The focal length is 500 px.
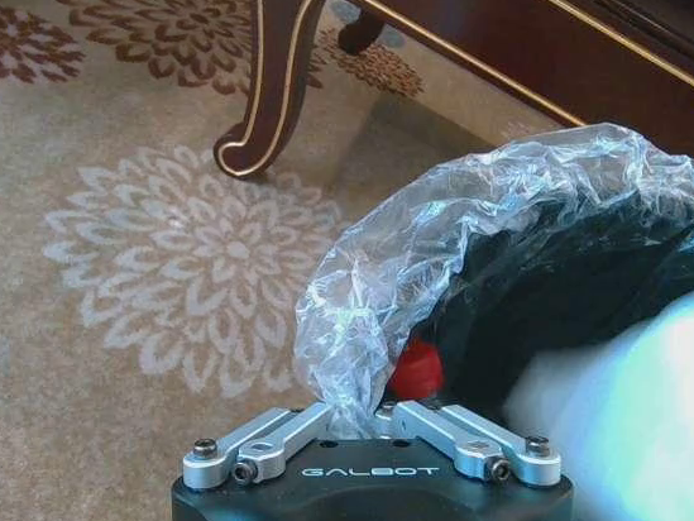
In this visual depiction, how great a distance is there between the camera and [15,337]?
1.547 feet

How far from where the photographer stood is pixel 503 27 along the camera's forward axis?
563 millimetres

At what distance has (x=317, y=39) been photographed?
4.238ft

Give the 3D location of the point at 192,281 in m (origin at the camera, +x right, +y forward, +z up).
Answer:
(-0.191, 0.610, -0.026)

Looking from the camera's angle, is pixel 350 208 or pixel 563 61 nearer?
pixel 563 61

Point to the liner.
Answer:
(453, 251)

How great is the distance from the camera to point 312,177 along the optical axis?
869mm

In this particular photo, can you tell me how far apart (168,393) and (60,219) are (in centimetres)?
26.2

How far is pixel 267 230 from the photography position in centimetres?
72.8

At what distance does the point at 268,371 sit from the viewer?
570 mm

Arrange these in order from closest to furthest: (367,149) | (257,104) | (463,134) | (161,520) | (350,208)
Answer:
(161,520) < (257,104) < (350,208) < (367,149) < (463,134)

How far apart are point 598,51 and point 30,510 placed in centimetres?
70.1

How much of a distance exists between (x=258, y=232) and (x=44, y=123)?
0.33m

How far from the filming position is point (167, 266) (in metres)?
0.61

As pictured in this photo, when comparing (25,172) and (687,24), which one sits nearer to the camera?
(687,24)

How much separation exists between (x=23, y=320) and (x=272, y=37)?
0.44 meters

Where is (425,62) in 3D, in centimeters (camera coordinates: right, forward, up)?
(23.3, 152.0, 59.1)

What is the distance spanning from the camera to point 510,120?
148.3 centimetres

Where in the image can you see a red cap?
(417,372)
